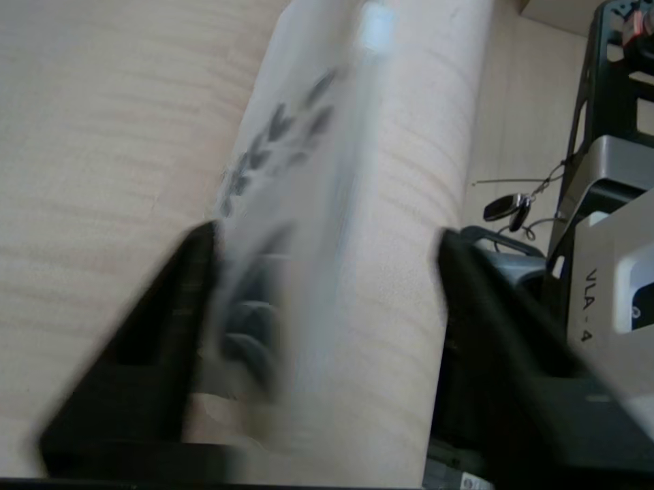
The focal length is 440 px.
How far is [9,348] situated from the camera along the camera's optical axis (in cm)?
13.7

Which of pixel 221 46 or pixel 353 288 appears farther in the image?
pixel 221 46

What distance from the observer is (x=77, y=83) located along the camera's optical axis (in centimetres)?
18.2

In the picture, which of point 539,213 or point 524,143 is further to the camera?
point 524,143

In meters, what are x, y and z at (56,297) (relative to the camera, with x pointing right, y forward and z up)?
(-0.095, 0.147, -0.018)

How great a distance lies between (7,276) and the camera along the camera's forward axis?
0.15 meters

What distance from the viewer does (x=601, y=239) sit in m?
0.38

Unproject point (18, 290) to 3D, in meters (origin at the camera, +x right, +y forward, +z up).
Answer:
(-0.108, 0.145, -0.016)

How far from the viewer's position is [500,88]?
4.378 ft

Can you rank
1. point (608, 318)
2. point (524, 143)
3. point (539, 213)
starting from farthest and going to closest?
point (524, 143)
point (539, 213)
point (608, 318)

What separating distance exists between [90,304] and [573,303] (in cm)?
37.4

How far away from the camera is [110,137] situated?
0.573ft

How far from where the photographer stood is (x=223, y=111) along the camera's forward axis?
0.19 metres

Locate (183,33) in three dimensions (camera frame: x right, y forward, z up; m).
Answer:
(-0.067, 0.203, 0.099)

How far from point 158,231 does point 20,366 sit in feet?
0.21

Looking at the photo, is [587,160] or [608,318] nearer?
[608,318]

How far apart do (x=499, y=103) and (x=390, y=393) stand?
132.3 cm

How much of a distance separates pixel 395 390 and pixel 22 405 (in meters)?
0.12

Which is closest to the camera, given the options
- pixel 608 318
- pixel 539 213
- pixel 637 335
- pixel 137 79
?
pixel 137 79

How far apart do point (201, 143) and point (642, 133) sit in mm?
461

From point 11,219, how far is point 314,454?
138 millimetres

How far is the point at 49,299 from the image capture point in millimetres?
146

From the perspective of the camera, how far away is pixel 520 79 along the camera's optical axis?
1.37 m
